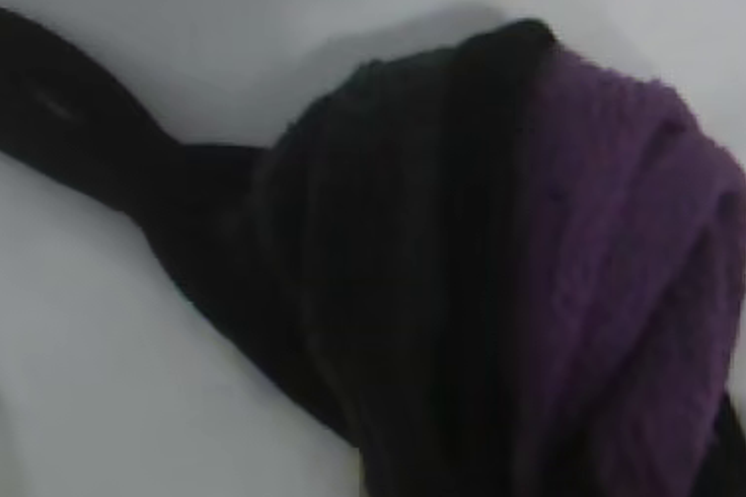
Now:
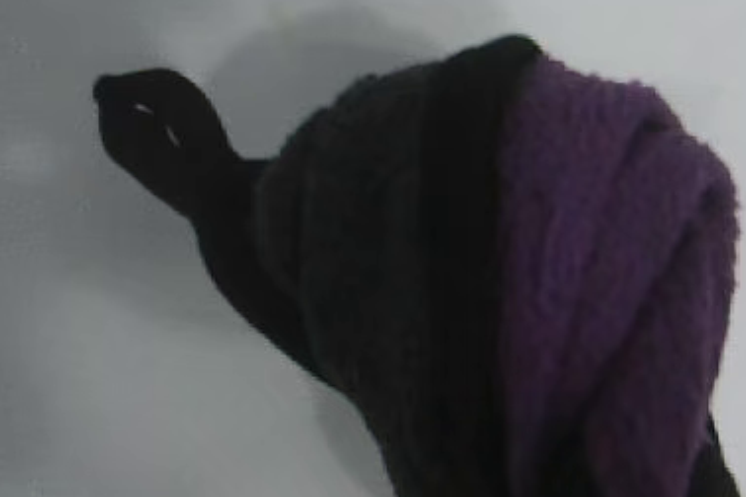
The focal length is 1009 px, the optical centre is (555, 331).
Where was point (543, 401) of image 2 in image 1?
moved
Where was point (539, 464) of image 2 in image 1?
moved
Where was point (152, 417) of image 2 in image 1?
out of view
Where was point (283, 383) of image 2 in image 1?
out of view
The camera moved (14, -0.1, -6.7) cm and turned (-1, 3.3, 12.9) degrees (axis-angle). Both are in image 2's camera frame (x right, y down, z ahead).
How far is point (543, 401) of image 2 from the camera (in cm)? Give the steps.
Match in image 1: it moved, so can't triangulate
Depth ≈ 10.2 cm
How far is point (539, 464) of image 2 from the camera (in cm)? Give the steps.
Match in image 1: it moved, so can't triangulate
Depth ≈ 10.2 cm
